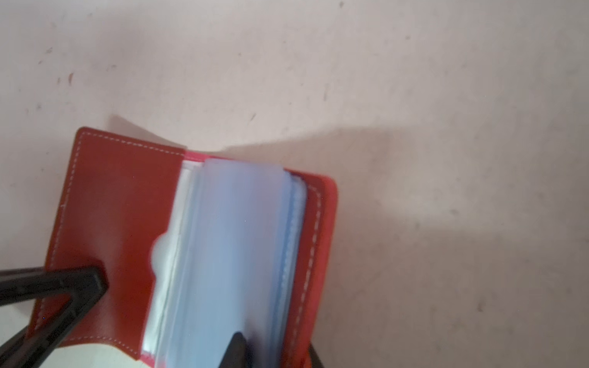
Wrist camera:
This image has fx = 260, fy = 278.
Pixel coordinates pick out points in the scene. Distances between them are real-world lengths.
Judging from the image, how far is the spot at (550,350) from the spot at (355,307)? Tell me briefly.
Estimated: 5.7 cm.
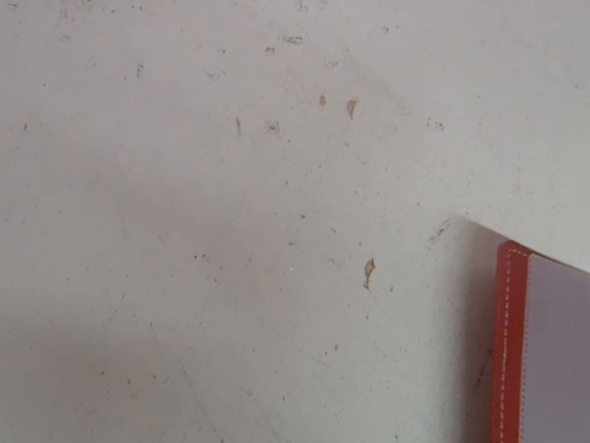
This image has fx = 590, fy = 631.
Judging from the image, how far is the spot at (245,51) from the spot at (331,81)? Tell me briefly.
Estimated: 3.7 cm.
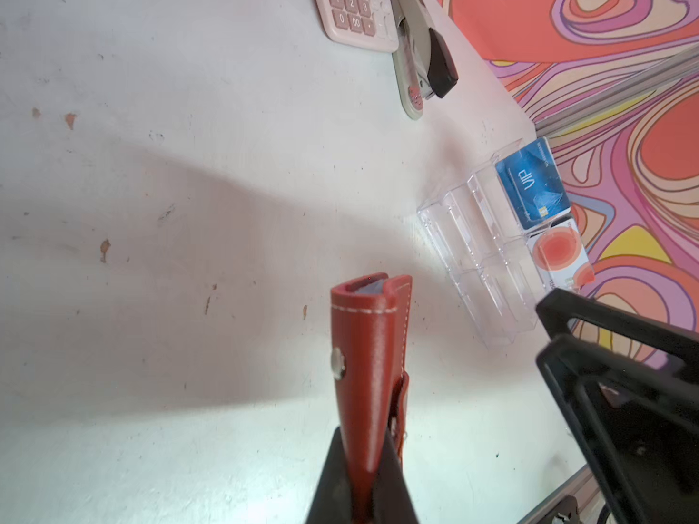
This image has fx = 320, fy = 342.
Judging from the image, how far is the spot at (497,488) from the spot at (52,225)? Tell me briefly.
Estimated: 46.2 cm.
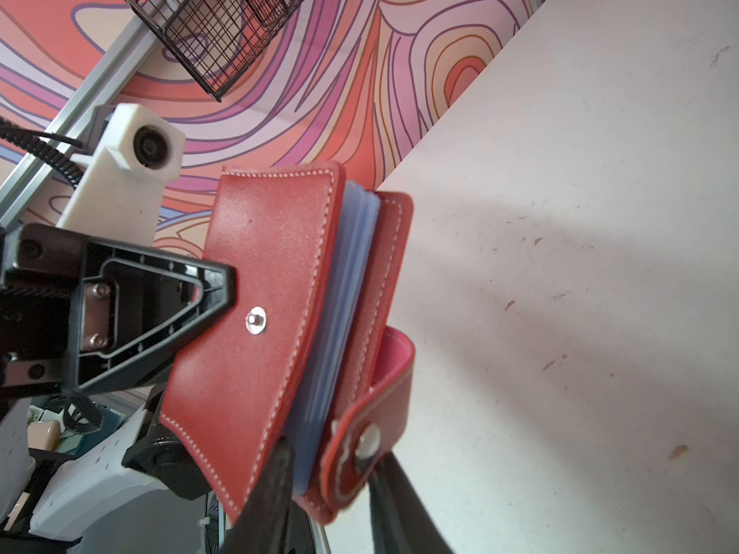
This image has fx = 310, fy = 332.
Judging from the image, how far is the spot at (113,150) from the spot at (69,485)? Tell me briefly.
Estimated: 31.7 cm.
